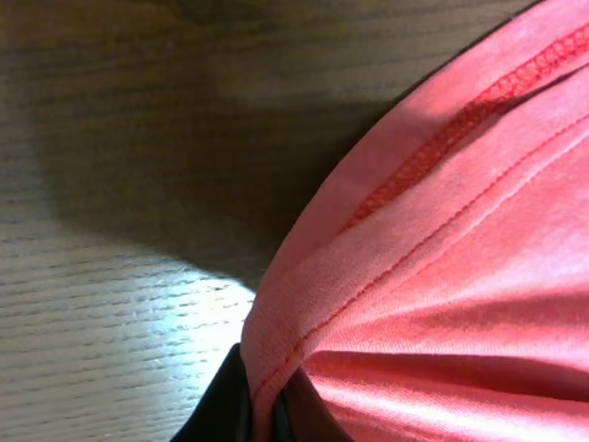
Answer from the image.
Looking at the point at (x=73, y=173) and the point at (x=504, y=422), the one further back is the point at (x=504, y=422).
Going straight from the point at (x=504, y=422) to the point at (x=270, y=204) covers 10 centimeters.
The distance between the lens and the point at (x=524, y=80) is 10 centimeters.
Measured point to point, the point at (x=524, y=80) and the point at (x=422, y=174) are 3 centimeters apart.
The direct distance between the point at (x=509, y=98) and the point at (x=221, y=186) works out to 8 centimeters.
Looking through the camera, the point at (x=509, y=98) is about 10 centimeters away.
